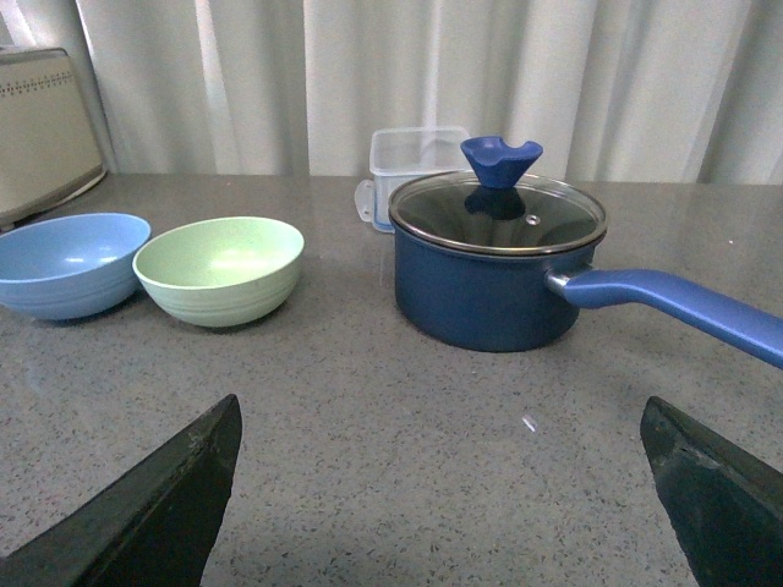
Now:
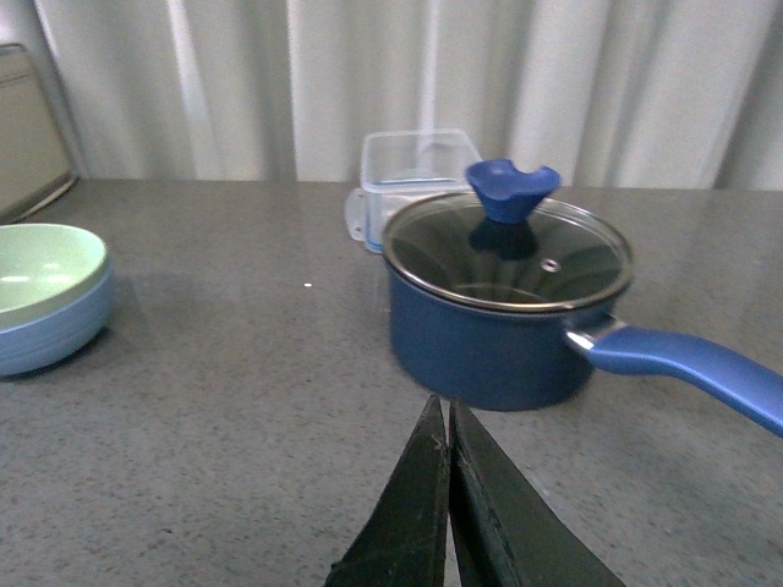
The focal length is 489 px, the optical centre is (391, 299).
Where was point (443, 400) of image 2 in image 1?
[442, 344]
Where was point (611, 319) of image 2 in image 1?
[586, 266]
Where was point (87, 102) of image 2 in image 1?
[119, 101]
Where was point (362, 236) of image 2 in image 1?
[370, 218]
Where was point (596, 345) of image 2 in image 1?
[570, 282]
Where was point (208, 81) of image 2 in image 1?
[230, 82]
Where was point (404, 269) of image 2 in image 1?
[406, 223]
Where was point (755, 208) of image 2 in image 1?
[735, 198]
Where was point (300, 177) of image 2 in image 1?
[312, 172]
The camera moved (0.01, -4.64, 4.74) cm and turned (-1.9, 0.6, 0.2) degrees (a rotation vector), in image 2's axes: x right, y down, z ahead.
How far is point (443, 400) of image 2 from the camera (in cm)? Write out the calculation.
Match in image 1: (442, 344)
Lens distortion: small
Corrected for the turn = (442, 344) rotated by (1.9, -0.6, -0.2) degrees = (437, 327)
Disparity in y = 327 - 400 = -73 px
Pixels from centre = 327 - 299 = 28 px
Depth = (focal length · move down - pixels from centre · move ahead) / disparity = (489 · (-4.64) - 28 · 4.74) / (-73) = (-2268.96 - 132.72) / (-73) = -2401.68 / (-73) = 32.9 cm
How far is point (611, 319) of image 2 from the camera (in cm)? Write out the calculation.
Match in image 1: (586, 266)
Lens distortion: small
Corrected for the turn = (586, 266) rotated by (1.9, -0.6, -0.2) degrees = (580, 249)
Disparity in y = 249 - 319 = -70 px
Pixels from centre = 249 - 299 = -50 px
Depth = (focal length · move down - pixels from centre · move ahead) / disparity = (489 · (-4.64) - (-50) · 4.74) / (-70) = (-2268.96 - (-237)) / (-70) = -2031.96 / (-70) = 29.0 cm
